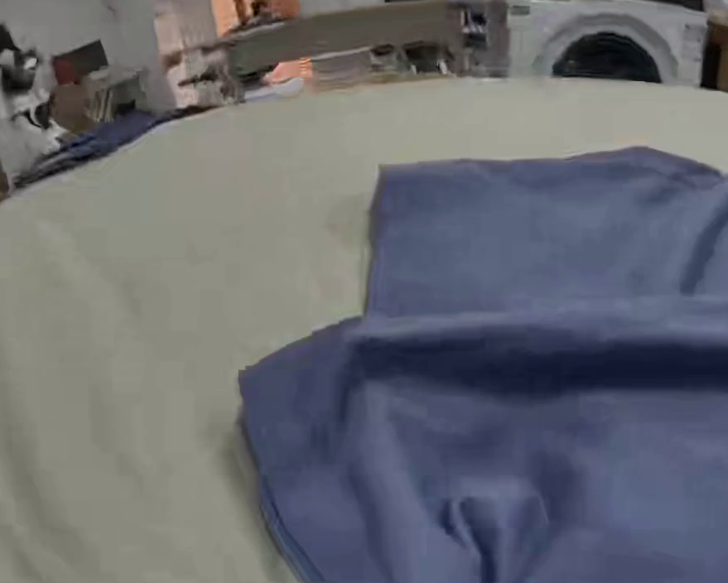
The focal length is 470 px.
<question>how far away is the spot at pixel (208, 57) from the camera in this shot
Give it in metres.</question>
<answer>1.362</answer>
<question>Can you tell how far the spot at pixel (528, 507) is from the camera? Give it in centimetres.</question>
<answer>13.6</answer>
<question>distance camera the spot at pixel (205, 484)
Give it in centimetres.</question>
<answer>14.6</answer>
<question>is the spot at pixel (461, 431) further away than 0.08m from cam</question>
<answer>yep</answer>
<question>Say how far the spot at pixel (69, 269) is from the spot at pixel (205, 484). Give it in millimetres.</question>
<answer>277</answer>
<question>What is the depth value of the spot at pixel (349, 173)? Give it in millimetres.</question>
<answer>384</answer>
